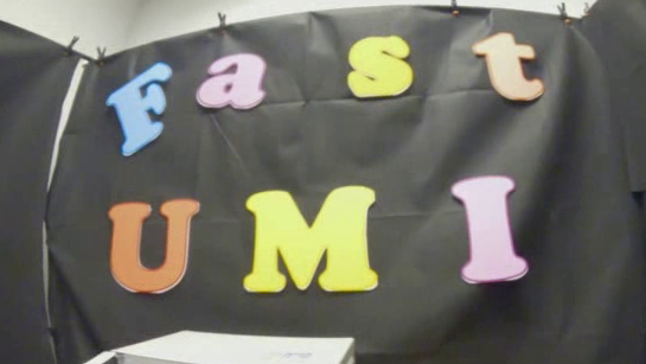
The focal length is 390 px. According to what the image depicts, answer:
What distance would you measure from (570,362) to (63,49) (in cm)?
199.3

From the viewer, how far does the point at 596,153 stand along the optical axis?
831 mm

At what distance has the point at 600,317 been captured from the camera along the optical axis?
0.691m

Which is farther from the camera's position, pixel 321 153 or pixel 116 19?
pixel 116 19

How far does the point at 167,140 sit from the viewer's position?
3.597 ft

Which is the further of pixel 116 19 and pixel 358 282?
pixel 116 19

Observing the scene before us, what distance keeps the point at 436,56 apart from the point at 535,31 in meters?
0.366

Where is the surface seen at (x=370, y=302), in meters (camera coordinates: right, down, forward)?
(0.114, 0.329, 0.865)

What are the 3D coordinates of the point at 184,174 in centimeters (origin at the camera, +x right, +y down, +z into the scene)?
(-40.7, -3.5, 106.7)

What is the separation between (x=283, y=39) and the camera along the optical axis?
117.8cm

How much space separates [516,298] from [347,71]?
846 mm

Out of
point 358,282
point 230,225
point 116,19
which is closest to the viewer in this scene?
point 358,282

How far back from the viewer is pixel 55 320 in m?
0.867

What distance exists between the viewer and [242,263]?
970 mm

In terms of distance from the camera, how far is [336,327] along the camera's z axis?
2.830ft

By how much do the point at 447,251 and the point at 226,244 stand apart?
57.7 cm

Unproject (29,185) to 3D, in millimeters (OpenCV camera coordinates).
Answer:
(-961, -44, 967)

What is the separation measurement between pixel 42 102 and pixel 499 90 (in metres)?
1.485

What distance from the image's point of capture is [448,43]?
107.3 cm

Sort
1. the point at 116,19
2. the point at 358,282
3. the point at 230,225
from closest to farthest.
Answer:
the point at 358,282
the point at 230,225
the point at 116,19

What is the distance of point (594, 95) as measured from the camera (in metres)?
0.882

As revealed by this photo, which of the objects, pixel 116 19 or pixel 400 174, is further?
pixel 116 19

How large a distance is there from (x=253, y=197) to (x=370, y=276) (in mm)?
400
